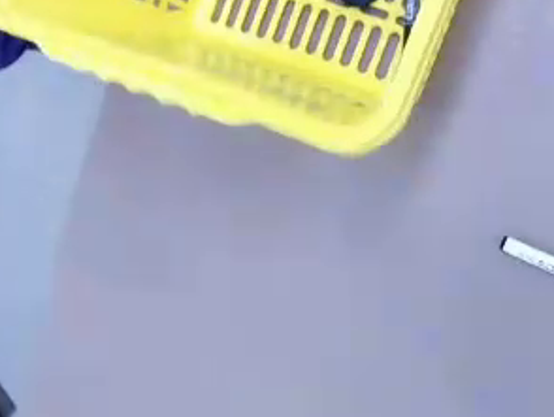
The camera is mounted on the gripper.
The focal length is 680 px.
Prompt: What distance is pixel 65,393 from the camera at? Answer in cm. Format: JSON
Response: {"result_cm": 58.8}

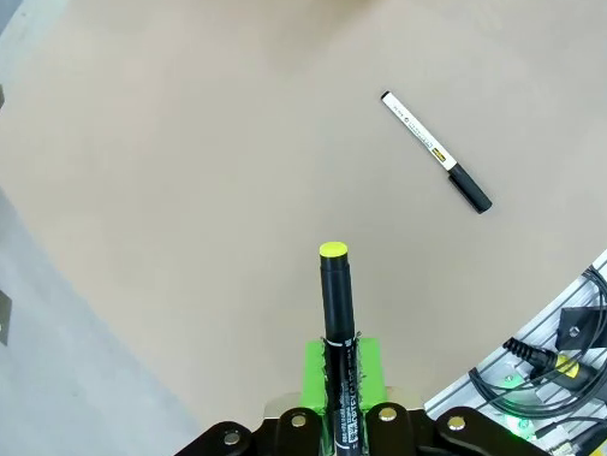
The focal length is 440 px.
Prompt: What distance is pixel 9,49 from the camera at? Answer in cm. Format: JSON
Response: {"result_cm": 140.9}

